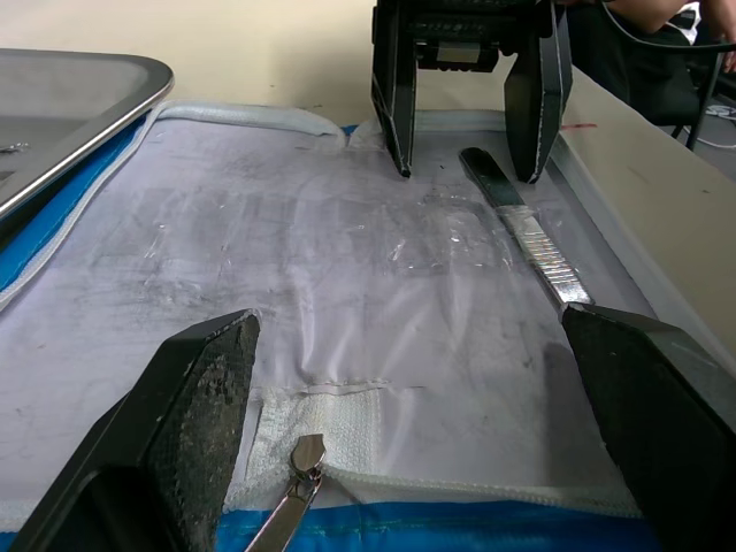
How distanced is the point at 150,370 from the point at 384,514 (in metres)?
0.045

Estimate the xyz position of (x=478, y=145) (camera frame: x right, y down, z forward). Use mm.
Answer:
(41, -49, 170)

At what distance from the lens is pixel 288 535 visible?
74 mm

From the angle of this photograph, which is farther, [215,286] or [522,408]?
[215,286]

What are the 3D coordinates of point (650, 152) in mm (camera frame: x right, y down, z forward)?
(101, -45, 162)

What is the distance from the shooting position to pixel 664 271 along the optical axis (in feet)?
0.381

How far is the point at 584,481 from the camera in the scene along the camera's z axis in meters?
0.080

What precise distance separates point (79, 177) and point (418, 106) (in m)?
0.135

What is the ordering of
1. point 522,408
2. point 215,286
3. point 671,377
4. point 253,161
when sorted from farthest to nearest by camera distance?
point 253,161
point 215,286
point 522,408
point 671,377

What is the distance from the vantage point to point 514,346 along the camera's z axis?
102 millimetres

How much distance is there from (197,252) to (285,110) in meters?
0.085

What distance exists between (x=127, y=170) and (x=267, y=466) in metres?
0.117

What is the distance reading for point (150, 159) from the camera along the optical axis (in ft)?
0.523

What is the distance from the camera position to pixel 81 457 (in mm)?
57

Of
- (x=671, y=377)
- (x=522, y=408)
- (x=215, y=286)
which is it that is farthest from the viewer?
(x=215, y=286)

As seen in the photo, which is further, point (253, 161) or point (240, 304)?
point (253, 161)

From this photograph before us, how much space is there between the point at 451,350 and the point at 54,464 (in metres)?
0.079

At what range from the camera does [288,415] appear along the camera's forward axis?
0.091 m

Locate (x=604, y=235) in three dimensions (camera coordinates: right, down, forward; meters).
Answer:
(0.067, -0.012, 0.129)

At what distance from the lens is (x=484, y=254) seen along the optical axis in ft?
0.401

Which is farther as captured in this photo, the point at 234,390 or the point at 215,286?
the point at 215,286

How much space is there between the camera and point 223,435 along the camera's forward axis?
0.077 m
